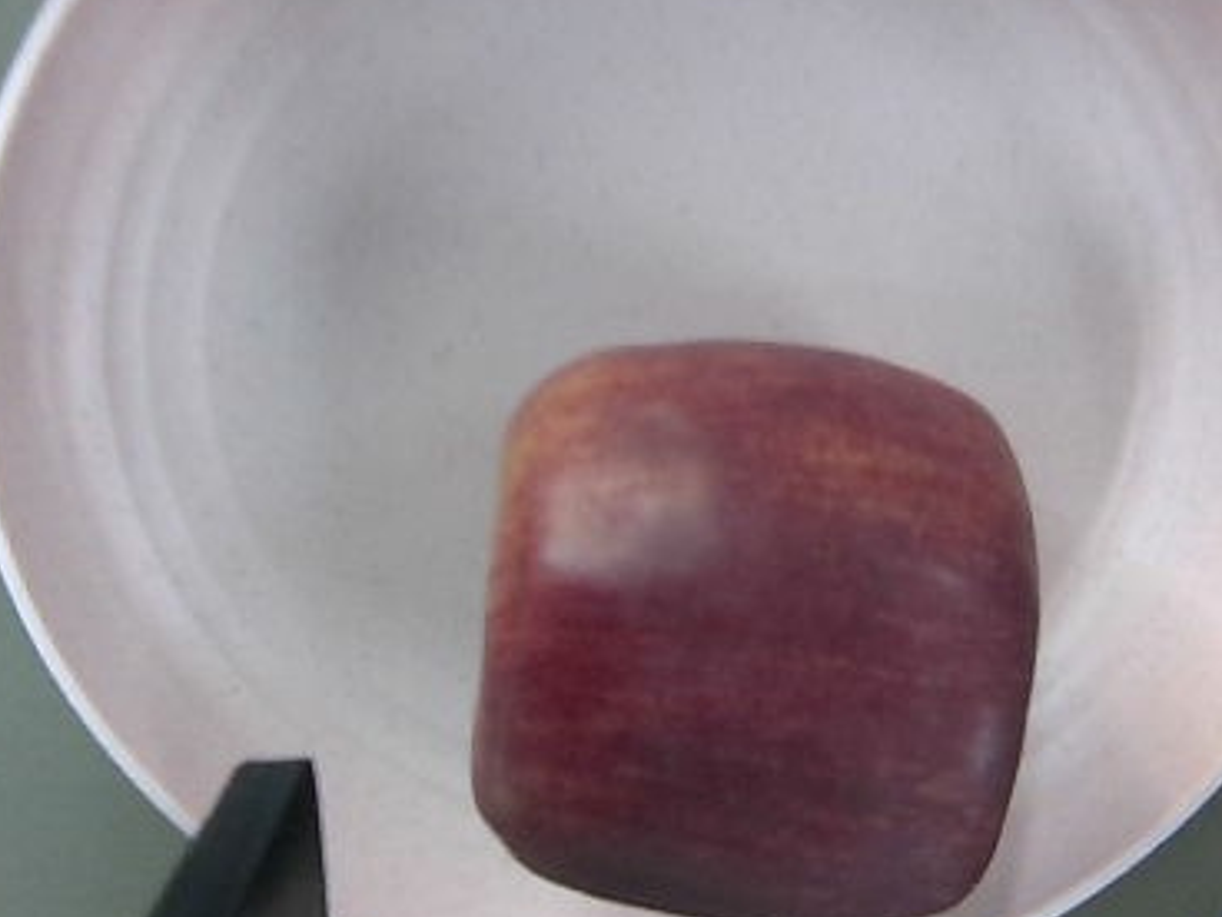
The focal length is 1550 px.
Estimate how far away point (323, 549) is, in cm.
24.3
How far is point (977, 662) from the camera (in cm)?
17.2
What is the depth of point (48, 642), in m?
0.224
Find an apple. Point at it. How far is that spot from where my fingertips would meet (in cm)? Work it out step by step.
Where the fingertips would meet: pixel (783, 803), depth ≈ 15.9 cm
Apple: pixel (758, 639), depth ≈ 16.9 cm
Ahead = object depth − fingertip depth = 16.9 − 15.9 = 1.0 cm
Right of the fingertips ≈ -0.2 cm
Down from the fingertips ≈ -1.5 cm
Distance = √(ahead² + right² + down²) = √(1.0² + (-0.2)² + (-1.5)²) = 1.8 cm
